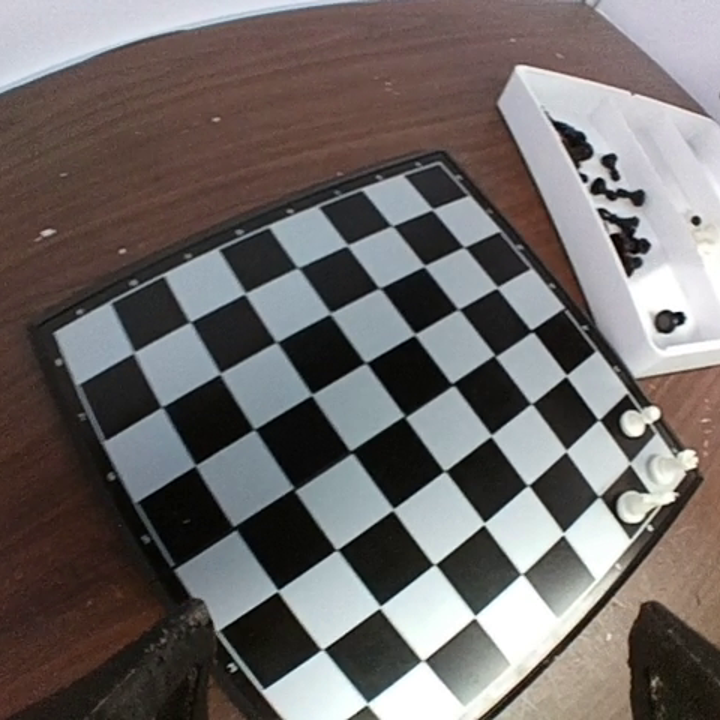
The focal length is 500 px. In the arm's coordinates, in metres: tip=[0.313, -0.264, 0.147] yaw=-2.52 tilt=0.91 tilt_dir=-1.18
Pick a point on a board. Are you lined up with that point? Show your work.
Board: pixel (342, 408)
Spot straight below the gripper: (342, 615)
Offset right in the picture ≈ -0.005 m
Offset up in the picture ≈ 0.094 m
Picture right, in the arm's axes = (cos(yaw), sin(yaw)) = (cos(-2.52), sin(-2.52)) = (-0.813, -0.582)
Picture up, in the arm's axes = (-sin(yaw), cos(yaw)) = (0.582, -0.813)
Move = offset right × picture right + offset up × picture up = -0.005 × (-0.813, -0.582) + 0.094 × (0.582, -0.813) = (0.059, -0.074) m
Goal = tip + move = (0.313, -0.264) + (0.059, -0.074) = (0.372, -0.338) m
Distance to move = √(0.059² + (-0.074)²) = 0.095 m
Lined up (within 0.02 m)? 0.095 ≥ 0.02, so no
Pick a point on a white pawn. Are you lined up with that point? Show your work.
White pawn: pixel (633, 420)
Spot straight below the gripper: (342, 615)
Offset right in the picture ≈ 0.160 m
Offset up in the picture ≈ 0.103 m
Picture right, in the arm's axes = (cos(yaw), sin(yaw)) = (cos(-2.52), sin(-2.52)) = (-0.813, -0.582)
Picture up, in the arm's axes = (-sin(yaw), cos(yaw)) = (0.582, -0.813)
Move = offset right × picture right + offset up × picture up = 0.160 × (-0.813, -0.582) + 0.103 × (0.582, -0.813) = (-0.070, -0.177) m
Goal = tip + move = (0.313, -0.264) + (-0.070, -0.177) = (0.243, -0.441) m
Distance to move = √((-0.070)² + (-0.177)²) = 0.190 m
Lined up (within 0.02 m)? 0.190 ≥ 0.02, so no
